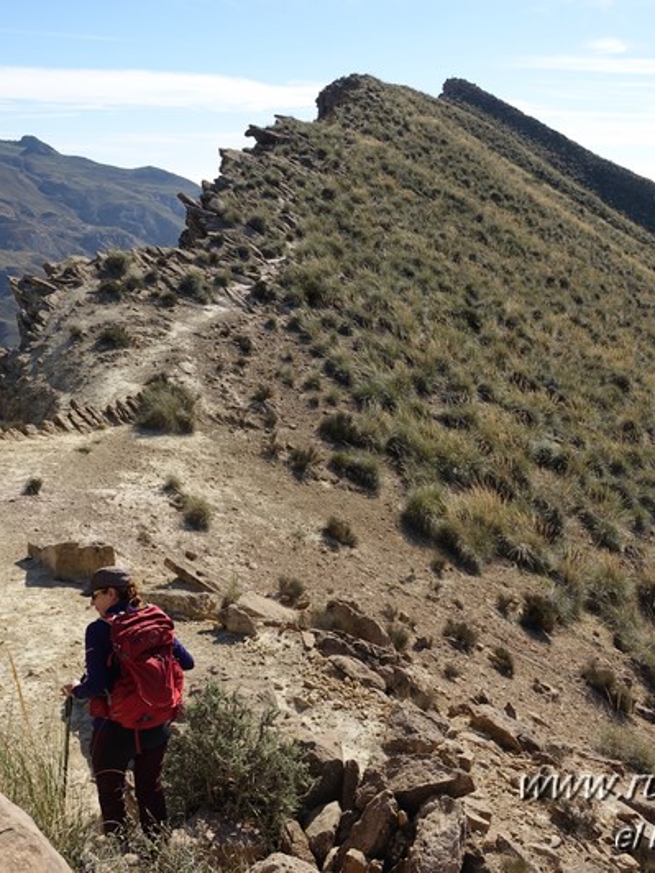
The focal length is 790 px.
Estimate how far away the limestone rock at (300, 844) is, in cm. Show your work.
Endpoints: (287, 819), (312, 865)
Physical size ≈ 36.8 cm
Size in pixels = sqrt((312 - 287)^2 + (865 - 819)^2) = 52 px
Distance = focal length * physical size / size in pixels = 790 * 36.8 / 52 = 559.1 cm
